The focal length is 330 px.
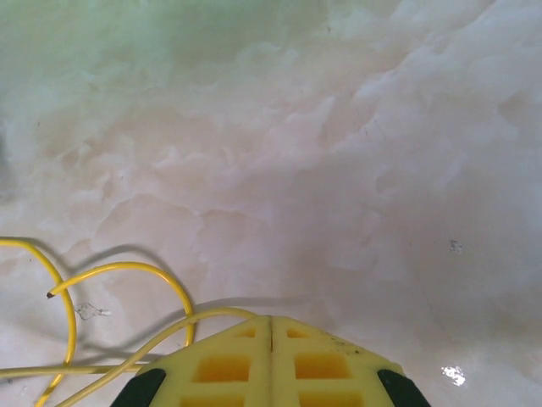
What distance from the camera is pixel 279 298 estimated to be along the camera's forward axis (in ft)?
0.43

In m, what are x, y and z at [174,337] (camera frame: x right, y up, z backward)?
(-0.040, -0.054, -0.136)

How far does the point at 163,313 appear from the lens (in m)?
0.14

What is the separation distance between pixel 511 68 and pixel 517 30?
0.01 meters

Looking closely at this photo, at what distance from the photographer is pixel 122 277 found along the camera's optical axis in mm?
141

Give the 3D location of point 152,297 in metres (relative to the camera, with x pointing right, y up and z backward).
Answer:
(-0.050, -0.038, -0.139)

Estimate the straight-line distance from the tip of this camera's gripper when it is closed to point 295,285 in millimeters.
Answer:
40

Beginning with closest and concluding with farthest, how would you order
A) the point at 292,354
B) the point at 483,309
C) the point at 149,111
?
the point at 292,354 < the point at 483,309 < the point at 149,111

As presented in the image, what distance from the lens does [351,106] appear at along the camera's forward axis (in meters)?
0.13

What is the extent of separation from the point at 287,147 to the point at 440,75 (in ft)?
0.22

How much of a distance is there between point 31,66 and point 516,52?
0.681 ft

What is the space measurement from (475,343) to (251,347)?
0.315 feet

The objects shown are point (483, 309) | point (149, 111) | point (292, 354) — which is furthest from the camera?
point (149, 111)

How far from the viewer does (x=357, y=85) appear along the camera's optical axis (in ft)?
0.44

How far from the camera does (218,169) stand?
0.14 m

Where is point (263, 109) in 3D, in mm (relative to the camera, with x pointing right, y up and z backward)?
(-3, 40, -138)

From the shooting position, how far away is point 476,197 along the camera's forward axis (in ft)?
0.41

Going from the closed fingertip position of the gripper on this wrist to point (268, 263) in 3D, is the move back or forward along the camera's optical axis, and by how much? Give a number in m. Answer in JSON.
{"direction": "forward", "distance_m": 0.040}

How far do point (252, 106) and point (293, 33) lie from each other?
0.115 feet

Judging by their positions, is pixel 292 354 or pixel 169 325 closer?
pixel 292 354

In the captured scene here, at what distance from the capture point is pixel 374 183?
0.13 metres

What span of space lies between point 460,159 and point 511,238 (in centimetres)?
3.5

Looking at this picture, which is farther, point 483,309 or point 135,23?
point 135,23

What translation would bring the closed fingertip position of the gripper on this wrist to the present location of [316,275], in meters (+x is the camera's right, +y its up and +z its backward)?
(0.017, 0.008, -0.038)

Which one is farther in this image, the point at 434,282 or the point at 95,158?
the point at 95,158

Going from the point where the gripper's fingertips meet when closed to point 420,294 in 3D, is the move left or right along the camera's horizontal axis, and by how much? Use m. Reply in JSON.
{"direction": "right", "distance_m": 0.056}

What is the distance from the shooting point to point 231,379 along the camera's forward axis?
74 mm
